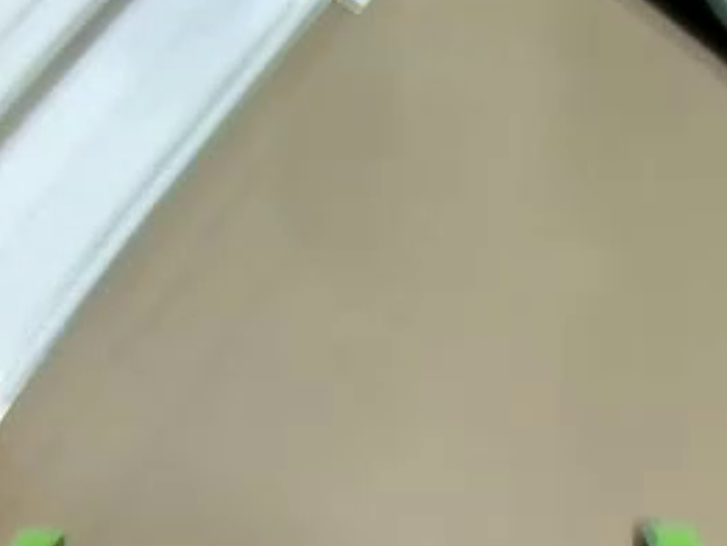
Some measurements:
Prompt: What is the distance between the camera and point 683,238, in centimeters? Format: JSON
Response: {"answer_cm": 48.2}

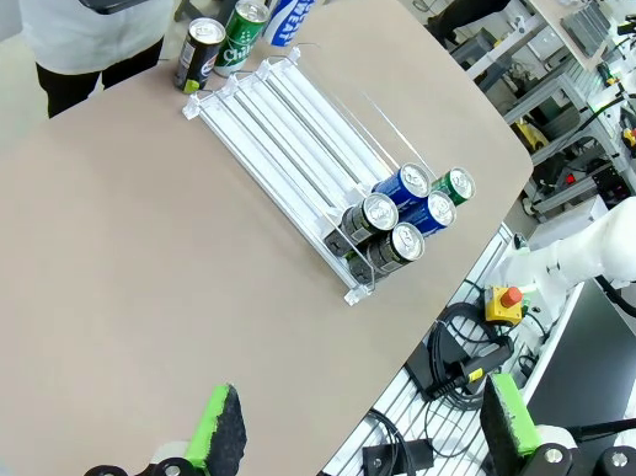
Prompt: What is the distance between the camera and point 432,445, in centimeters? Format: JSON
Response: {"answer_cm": 76.7}

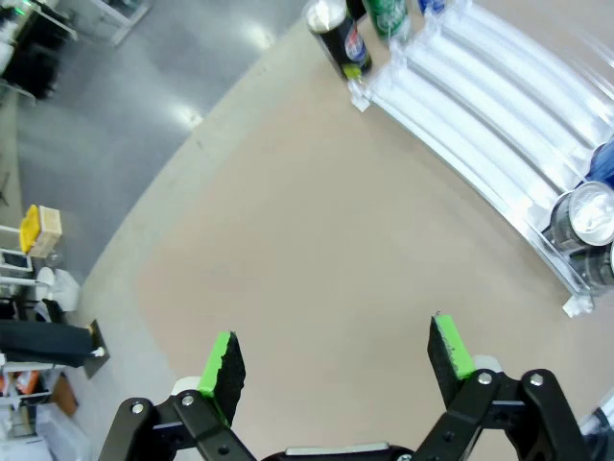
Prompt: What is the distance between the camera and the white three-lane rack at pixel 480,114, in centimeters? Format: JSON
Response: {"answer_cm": 36.6}

